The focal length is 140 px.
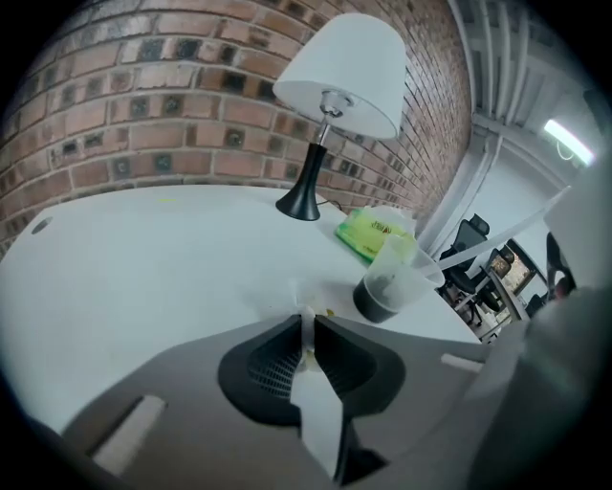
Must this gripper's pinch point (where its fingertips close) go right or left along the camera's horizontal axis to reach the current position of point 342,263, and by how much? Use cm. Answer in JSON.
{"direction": "right", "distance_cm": 4.4}

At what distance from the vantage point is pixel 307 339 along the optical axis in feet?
0.326

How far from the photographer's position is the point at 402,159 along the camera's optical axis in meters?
0.617

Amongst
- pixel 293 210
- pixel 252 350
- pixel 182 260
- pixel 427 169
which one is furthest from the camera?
pixel 427 169

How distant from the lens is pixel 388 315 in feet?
0.400

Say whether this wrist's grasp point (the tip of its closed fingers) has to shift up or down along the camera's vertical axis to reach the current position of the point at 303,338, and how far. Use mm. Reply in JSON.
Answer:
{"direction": "down", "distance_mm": 20}

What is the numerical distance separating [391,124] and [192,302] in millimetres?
297

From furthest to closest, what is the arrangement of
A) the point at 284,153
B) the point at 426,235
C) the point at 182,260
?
the point at 426,235, the point at 284,153, the point at 182,260

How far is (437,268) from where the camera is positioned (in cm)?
11.1

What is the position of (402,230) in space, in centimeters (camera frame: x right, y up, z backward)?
(15.9, 2.2, -21.2)

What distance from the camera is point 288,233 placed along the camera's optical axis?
0.217 meters

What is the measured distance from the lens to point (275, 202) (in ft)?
0.980

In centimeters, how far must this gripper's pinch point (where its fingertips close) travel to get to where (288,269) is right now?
6.3

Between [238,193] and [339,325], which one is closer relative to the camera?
[339,325]

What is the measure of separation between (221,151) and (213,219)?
188mm

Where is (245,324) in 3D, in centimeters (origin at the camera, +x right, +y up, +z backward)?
(-4.7, -6.4, -10.0)

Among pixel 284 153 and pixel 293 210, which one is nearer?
pixel 293 210

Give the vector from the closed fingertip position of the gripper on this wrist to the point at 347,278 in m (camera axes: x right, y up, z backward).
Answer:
(0.045, 0.009, -0.068)

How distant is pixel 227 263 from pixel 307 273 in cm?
8.9

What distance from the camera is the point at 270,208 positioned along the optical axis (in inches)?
10.56

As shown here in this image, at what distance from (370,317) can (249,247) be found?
15.7 centimetres

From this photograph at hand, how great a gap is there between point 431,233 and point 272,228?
9.910 feet

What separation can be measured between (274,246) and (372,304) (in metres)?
0.132

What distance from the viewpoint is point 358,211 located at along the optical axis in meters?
0.256

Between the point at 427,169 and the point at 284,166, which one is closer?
the point at 284,166

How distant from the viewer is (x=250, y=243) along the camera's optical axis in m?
0.175

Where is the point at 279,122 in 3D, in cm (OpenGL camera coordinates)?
(-6.2, 28.7, -28.0)
